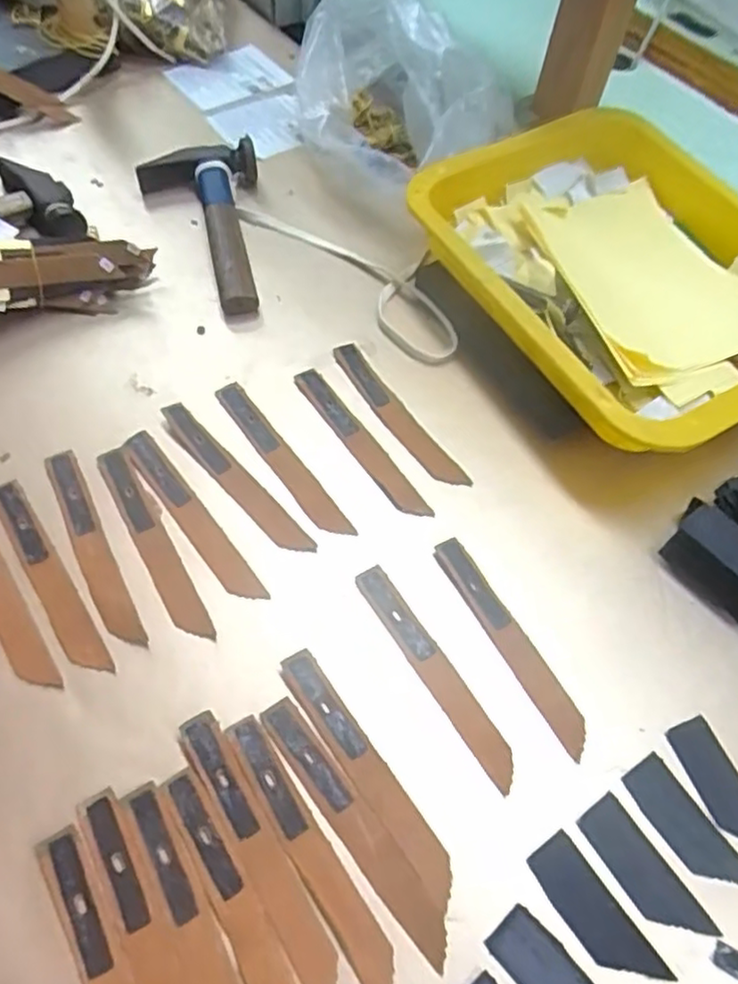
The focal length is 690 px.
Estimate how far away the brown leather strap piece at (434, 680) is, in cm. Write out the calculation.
Edges: (364, 572), (511, 783)
Actual size ≈ 12.9 cm
Size in the image = √((511 − 364)² + (783 − 572)²) = 257 px
Distance = focal length × actual size / size in the image = 690 × 12.9 / 257 = 34.6 cm
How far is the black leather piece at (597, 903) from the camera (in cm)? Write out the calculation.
Edges: (554, 834), (665, 980)
Actual size ≈ 7.8 cm
Size in the image = √((665 − 554)² + (980 − 834)²) = 183 px
Distance = focal length × actual size / size in the image = 690 × 7.8 / 183 = 29.4 cm
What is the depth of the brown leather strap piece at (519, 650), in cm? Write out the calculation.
Edges: (443, 542), (584, 747)
Actual size ≈ 12.8 cm
Size in the image = √((584 − 443)² + (747 − 542)²) = 249 px
Distance = focal length × actual size / size in the image = 690 × 12.8 / 249 = 35.5 cm
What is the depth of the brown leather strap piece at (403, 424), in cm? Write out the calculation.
Edges: (337, 347), (456, 485)
Actual size ≈ 11.3 cm
Size in the image = √((456 − 337)² + (485 − 347)²) = 182 px
Distance = focal length × actual size / size in the image = 690 × 11.3 / 182 = 42.8 cm
